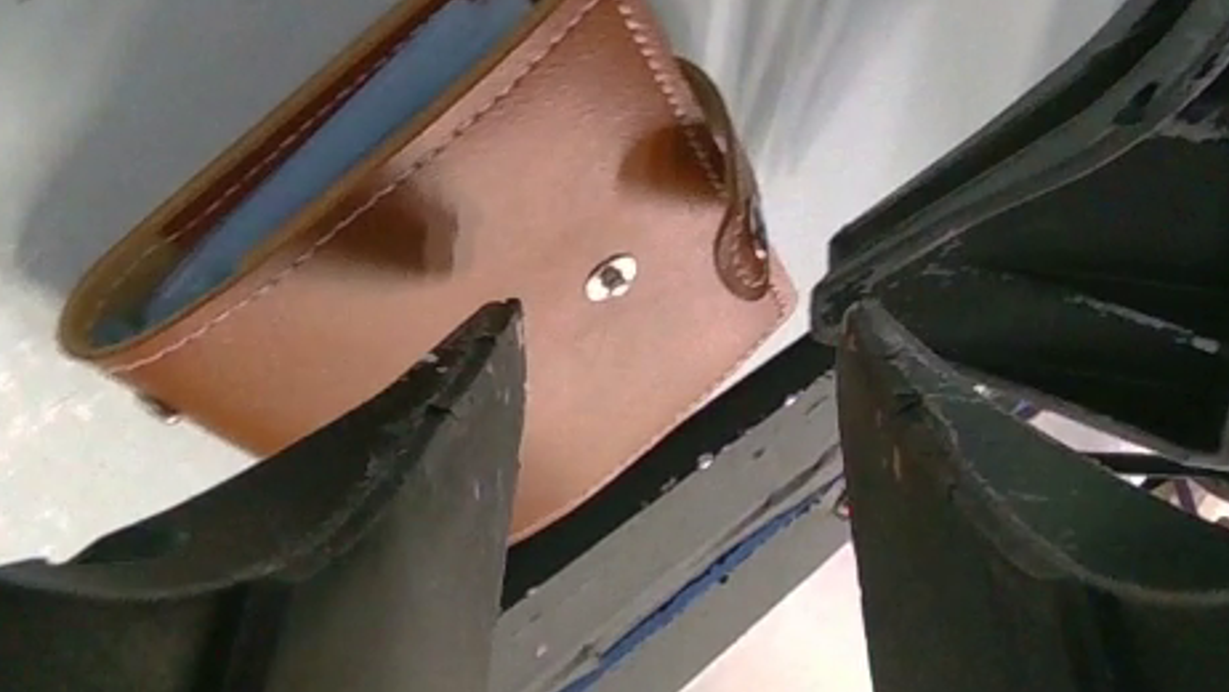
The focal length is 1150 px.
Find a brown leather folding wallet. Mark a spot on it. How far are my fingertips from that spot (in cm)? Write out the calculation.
Where the fingertips would meet: pixel (679, 329), depth ≈ 14.9 cm
Brown leather folding wallet: pixel (498, 161), depth ≈ 14.5 cm
Ahead = object depth − fingertip depth = 14.5 − 14.9 = -0.4 cm
Right of the fingertips ≈ -2.3 cm
Down from the fingertips ≈ -2.2 cm
Distance = √(ahead² + right² + down²) = √((-0.4)² + (-2.3)² + (-2.2)²) = 3.2 cm
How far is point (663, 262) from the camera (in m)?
0.182
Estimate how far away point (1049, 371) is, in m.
0.211
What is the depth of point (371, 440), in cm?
9.7
